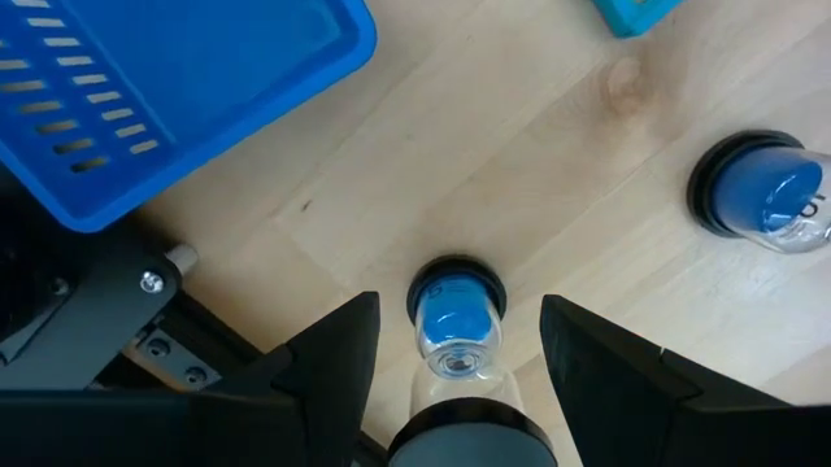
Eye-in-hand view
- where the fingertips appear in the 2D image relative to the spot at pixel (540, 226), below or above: below
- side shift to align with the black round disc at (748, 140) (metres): 0.124 right
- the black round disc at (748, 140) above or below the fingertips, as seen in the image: above
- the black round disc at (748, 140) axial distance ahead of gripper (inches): 3.0
